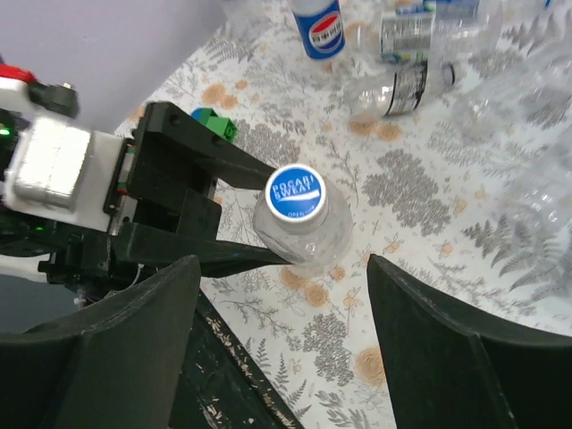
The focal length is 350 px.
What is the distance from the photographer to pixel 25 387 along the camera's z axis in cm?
5.4

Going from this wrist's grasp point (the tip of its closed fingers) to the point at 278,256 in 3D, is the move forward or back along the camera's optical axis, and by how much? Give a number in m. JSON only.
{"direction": "forward", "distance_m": 0.095}

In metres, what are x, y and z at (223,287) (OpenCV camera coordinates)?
(-0.088, 0.097, 0.495)

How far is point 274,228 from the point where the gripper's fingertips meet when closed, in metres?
0.06

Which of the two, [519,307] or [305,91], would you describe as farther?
[305,91]

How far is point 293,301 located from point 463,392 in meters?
0.40

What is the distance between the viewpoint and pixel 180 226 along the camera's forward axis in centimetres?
25.0

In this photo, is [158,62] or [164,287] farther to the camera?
[158,62]

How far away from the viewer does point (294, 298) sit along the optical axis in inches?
18.09

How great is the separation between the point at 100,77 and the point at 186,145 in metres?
0.55

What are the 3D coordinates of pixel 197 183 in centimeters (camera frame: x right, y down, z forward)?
(-6.8, -2.7, 26.9)

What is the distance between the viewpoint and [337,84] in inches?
21.70

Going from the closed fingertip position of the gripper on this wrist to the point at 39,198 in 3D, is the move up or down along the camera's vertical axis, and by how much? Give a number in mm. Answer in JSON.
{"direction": "up", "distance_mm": 28}

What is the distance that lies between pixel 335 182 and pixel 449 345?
0.43 m

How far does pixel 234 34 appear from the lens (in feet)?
2.15

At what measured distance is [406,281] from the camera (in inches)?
4.35

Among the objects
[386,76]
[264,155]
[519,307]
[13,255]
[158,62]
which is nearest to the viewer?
[13,255]

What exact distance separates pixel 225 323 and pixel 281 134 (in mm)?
295

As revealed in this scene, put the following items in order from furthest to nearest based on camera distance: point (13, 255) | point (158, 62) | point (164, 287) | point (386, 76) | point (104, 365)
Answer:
point (158, 62) > point (386, 76) > point (13, 255) > point (164, 287) > point (104, 365)

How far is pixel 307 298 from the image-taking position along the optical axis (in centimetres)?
45.4

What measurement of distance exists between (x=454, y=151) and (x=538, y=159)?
0.10 meters

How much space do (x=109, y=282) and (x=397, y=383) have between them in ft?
1.49

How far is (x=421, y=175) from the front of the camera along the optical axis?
0.46 meters

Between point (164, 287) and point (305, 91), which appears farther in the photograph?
point (305, 91)

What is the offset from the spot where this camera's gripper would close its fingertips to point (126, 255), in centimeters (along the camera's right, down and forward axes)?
(-8.7, 0.1, 4.4)

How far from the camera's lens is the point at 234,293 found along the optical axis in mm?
487

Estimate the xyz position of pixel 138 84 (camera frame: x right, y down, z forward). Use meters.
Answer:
(-0.298, -0.269, 0.700)
